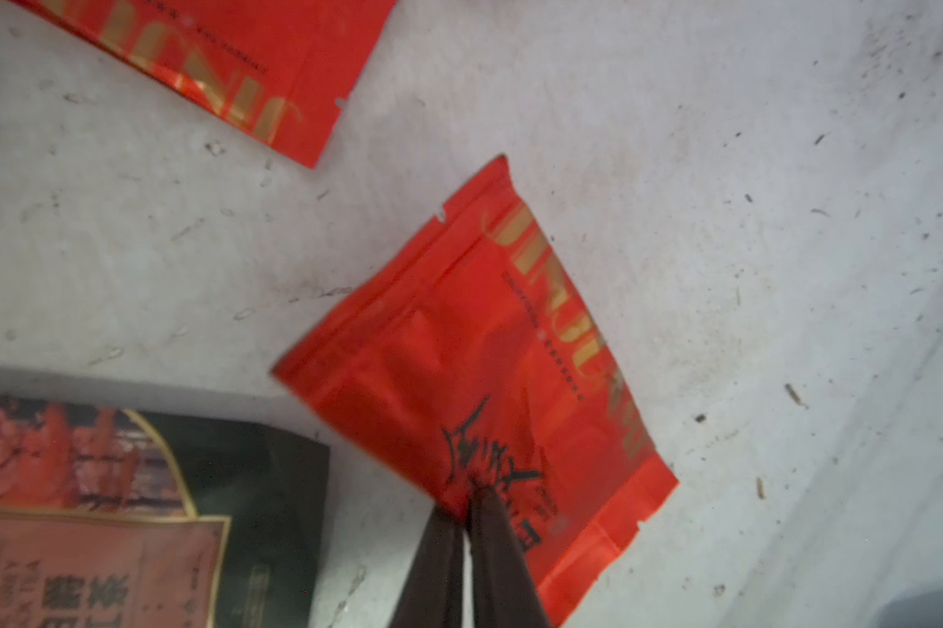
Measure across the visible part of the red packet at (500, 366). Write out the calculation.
True size ≈ 10.3 cm
Edge pixels: (387, 264), (657, 509)
Apparent size = √((657 − 387)² + (509 − 264)²) = 365 px
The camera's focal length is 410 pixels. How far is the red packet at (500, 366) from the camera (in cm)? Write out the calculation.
Depth = focal length × true size / apparent size = 410 × 10.3 / 365 = 11.6 cm
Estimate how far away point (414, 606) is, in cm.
6.5
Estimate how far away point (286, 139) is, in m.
0.099
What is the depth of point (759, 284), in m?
0.132
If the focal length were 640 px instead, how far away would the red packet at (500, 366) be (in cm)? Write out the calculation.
Depth = focal length × true size / apparent size = 640 × 10.3 / 365 = 18.1 cm
